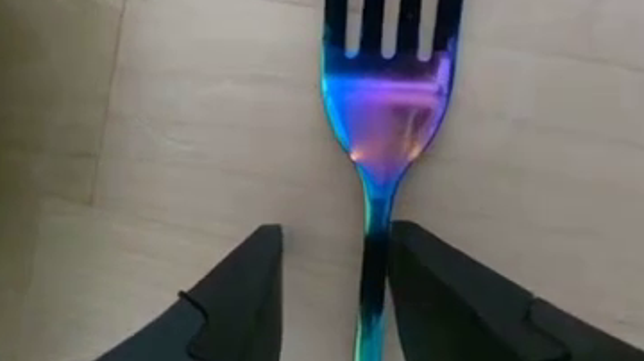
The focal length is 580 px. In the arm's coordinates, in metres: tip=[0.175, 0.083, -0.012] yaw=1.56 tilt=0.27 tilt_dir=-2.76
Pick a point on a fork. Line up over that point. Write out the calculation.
Fork: at (390, 109)
Spot straight below the gripper: (337, 238)
Error right in the image ≈ 0.009 m
Error up in the image ≈ 0.025 m
Image right, in the arm's axes = (cos(yaw), sin(yaw)) = (cos(1.56), sin(1.56)) = (0.011, 1.000)
Image up, in the arm's axes = (-sin(yaw), cos(yaw)) = (-1.000, 0.011)
Move = error right * image right + error up * image up = 0.009 * (0.011, 1.000) + 0.025 * (-1.000, 0.011) = (-0.025, 0.009) m
Target = tip + move = (0.175, 0.083) + (-0.025, 0.009) = (0.150, 0.092) m
Length of the move = sqrt((-0.025)^2 + 0.009^2) = 0.027 m
Lined up before the move (within 0.02 m)? 0.027 >= 0.02, so no
